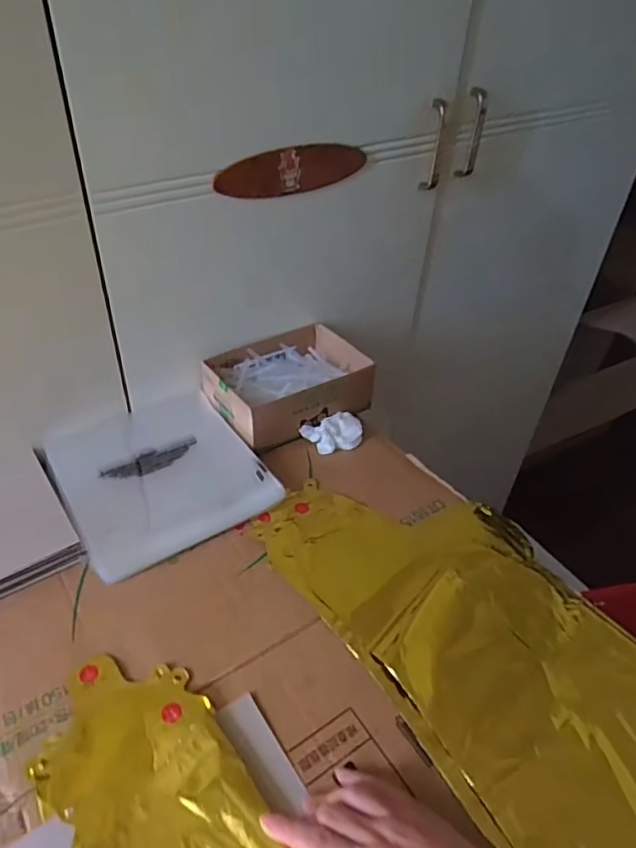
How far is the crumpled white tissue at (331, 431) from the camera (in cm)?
67.6
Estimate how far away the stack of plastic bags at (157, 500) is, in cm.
63.1
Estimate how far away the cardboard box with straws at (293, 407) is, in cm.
72.8
